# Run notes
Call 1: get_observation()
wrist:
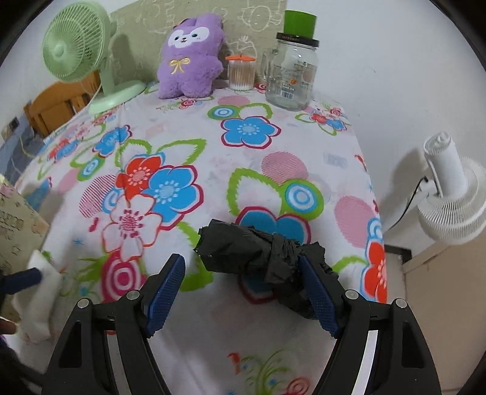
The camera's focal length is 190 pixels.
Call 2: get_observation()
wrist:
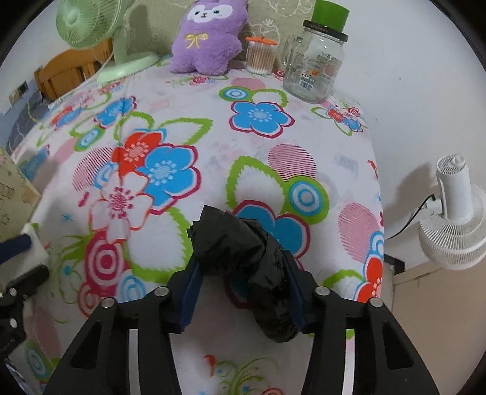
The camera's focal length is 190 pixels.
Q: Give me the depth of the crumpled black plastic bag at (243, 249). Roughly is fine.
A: 10 centimeters
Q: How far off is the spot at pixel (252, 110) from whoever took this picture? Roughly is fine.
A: 23 centimeters
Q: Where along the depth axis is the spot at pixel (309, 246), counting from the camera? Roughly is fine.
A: 14 centimeters
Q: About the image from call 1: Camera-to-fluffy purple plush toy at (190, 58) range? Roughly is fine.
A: 26 centimeters
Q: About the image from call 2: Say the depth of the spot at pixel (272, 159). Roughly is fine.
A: 18 centimeters
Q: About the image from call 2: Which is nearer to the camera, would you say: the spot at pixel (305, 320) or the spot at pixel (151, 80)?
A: the spot at pixel (305, 320)
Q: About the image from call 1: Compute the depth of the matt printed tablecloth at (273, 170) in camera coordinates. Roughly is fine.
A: 20 centimeters
